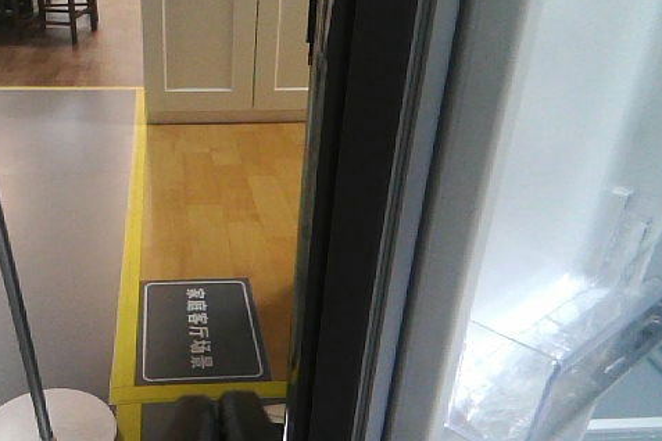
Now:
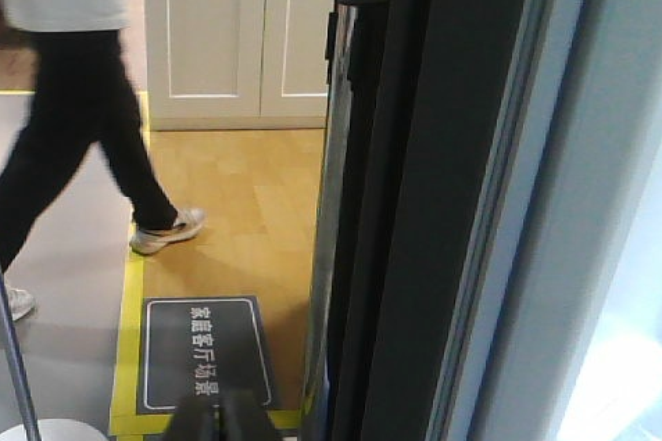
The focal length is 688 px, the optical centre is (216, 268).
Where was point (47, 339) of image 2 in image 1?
[50, 316]
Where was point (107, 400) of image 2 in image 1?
[107, 372]
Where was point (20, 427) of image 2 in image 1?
[26, 396]
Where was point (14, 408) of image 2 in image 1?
[21, 379]
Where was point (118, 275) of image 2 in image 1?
[117, 259]
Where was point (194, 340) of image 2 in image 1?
[190, 318]
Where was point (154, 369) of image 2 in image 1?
[152, 345]
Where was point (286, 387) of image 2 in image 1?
[277, 360]
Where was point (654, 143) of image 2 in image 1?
[524, 73]
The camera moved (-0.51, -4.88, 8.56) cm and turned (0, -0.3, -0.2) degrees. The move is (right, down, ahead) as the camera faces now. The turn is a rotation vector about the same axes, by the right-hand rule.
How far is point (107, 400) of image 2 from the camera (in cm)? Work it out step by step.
In image 1: (107, 372)
Lens distortion: small
With the camera's turn undone = (107, 372) rotated by (0, 0.3, 0.2) degrees = (110, 372)
Parallax in y = 372 - 400 = -28 px
Pixels from centre = 372 - 268 = 104 px
Depth = (focal length * move down - pixels from centre * move ahead) / parallax = (688 * (-4.88) - 104 * 8.56) / (-28) = (-3357.44 - 890.24) / (-28) = -4247.68 / (-28) = 151.7 cm
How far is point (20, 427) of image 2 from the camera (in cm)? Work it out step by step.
In image 1: (26, 396)
Lens distortion: small
With the camera's turn undone = (26, 396) rotated by (0, 0.3, 0.2) degrees = (29, 395)
Parallax in y = 395 - 427 = -32 px
Pixels from centre = 395 - 268 = 127 px
Depth = (focal length * move down - pixels from centre * move ahead) / parallax = (688 * (-4.88) - 127 * 8.56) / (-32) = (-3357.44 - 1087.12) / (-32) = -4444.56 / (-32) = 138.9 cm
